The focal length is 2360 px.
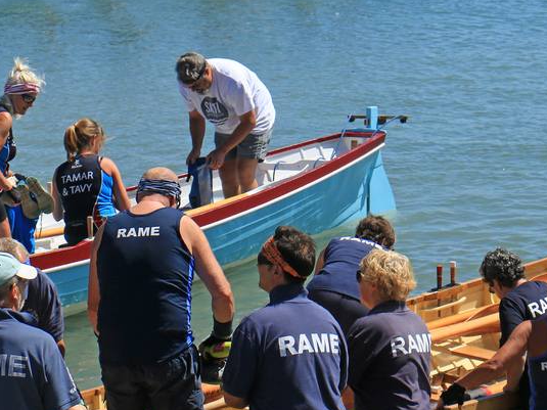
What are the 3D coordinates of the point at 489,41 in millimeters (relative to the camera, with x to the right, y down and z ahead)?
(5257, -3987, 57510)

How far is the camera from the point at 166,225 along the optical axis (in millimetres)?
11344

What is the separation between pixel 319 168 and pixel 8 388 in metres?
16.7

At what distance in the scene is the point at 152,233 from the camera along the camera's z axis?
37.1 ft

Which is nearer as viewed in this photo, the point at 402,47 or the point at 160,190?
the point at 160,190

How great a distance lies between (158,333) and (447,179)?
979 inches

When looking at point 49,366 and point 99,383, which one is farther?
point 99,383

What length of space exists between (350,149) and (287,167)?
33.2 inches

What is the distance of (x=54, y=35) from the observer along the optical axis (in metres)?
66.0

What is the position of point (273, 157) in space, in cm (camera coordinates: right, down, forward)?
(0, -57, 2838)

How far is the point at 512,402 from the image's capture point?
1465 cm

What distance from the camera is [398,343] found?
11.1 m

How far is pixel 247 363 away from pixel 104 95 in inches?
1582

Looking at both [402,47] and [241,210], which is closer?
[241,210]

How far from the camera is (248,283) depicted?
2554cm

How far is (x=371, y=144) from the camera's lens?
27477mm

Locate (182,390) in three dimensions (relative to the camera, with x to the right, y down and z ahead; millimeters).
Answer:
(-448, 912, 11601)

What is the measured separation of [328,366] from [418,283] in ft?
51.5

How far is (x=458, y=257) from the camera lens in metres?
28.6

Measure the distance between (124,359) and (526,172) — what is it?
2542 cm

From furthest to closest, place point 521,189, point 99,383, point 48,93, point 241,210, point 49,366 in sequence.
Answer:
point 48,93 → point 521,189 → point 241,210 → point 99,383 → point 49,366

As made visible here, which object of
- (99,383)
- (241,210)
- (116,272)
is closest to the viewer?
(116,272)

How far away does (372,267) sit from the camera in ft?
36.7
